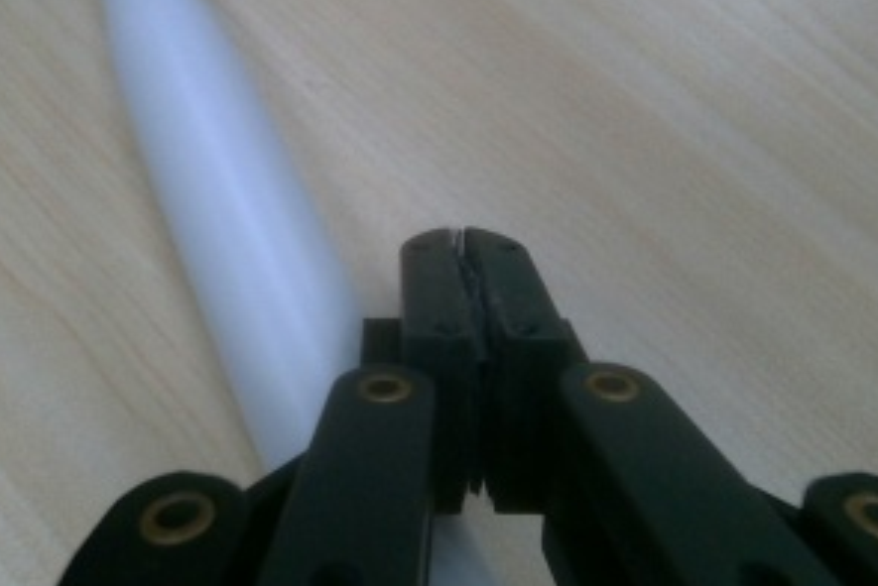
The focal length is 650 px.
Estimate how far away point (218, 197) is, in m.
0.11
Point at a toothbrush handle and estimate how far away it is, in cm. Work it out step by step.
Location: (215, 179)
Edges: (154, 183), (276, 135)
Apparent span = √((276 - 154)² + (183 - 135)²) = 131 px
True span ≈ 2.5 cm
Distance from the camera = focal length × true span / apparent span = 650 × 2.5 / 131 = 12.4 cm
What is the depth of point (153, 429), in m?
0.12
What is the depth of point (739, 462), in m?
0.12
